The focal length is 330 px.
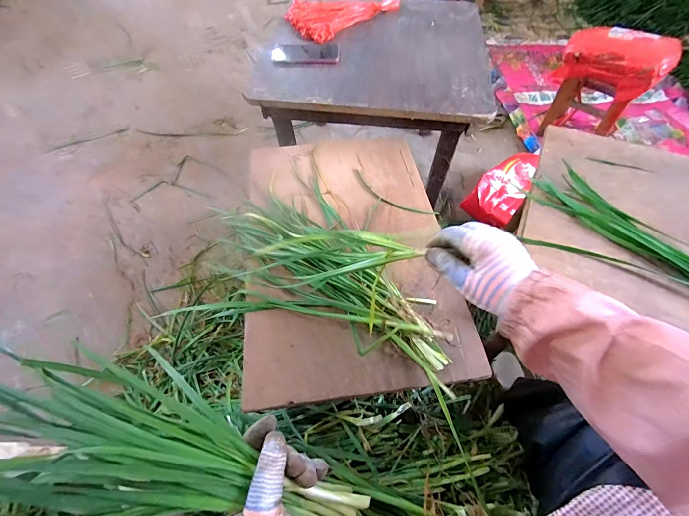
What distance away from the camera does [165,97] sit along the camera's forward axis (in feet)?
4.969

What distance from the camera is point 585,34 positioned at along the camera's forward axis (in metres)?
1.097

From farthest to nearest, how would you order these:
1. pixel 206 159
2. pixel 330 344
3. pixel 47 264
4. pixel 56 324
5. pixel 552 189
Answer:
pixel 206 159 > pixel 47 264 > pixel 56 324 > pixel 552 189 > pixel 330 344

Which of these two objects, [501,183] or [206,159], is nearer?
[501,183]

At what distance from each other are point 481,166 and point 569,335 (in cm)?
109.5

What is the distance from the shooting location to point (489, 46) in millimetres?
1661

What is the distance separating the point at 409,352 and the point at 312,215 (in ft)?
1.000

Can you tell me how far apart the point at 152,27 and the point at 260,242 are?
6.531 ft

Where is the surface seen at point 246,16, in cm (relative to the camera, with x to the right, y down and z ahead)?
(-57.6, -141.9, 195.5)

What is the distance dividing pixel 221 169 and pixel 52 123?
0.855 metres

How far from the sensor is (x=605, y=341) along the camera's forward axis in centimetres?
26.3

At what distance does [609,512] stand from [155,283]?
104.9 cm

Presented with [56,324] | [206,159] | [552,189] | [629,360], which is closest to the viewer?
[629,360]

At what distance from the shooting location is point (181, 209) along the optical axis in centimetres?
112.3

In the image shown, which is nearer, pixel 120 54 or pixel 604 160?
pixel 604 160

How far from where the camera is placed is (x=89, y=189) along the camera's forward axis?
117.4 cm

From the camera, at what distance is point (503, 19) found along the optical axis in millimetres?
1824

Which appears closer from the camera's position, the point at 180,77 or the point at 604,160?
the point at 604,160

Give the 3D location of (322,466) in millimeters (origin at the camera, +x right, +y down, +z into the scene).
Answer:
(-21, 192, 306)

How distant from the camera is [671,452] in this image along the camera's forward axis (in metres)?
0.238

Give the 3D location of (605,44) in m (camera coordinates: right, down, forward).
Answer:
(0.796, -0.651, 1.012)

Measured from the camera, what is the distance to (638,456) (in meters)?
0.254

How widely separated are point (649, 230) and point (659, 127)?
113.2 centimetres
